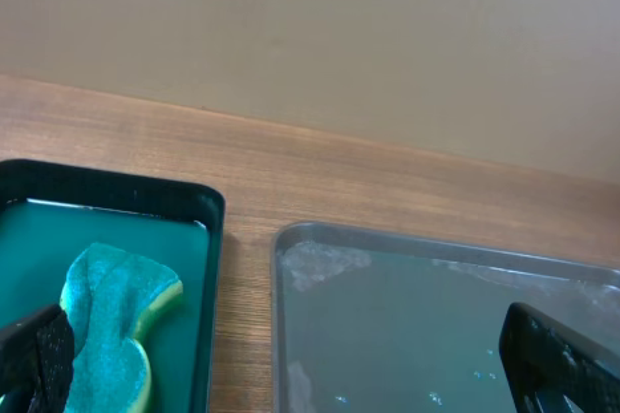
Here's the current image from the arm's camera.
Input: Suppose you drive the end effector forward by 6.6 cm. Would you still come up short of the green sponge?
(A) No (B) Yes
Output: B
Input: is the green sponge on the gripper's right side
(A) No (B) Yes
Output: A
